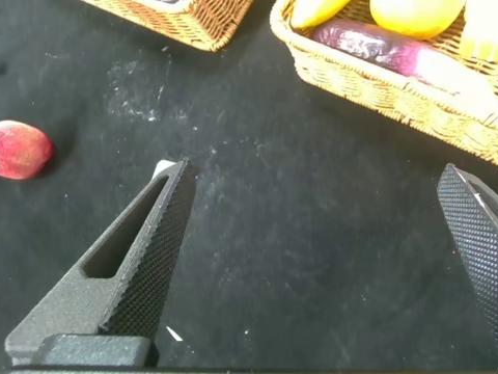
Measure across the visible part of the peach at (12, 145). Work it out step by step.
Physical span ≈ 6.9 cm
Endpoints: (2, 177), (20, 122)
Span in pixels = sqrt((20 - 2)^2 + (177 - 122)^2) = 58 px
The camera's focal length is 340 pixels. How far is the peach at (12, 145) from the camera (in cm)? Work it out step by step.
Depth = focal length * physical span / span in pixels = 340 * 6.9 / 58 = 40.4 cm
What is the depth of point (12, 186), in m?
0.442
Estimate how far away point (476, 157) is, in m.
0.261
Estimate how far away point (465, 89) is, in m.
0.240
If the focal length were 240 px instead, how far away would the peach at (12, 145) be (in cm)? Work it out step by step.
Depth = focal length * physical span / span in pixels = 240 * 6.9 / 58 = 28.6 cm
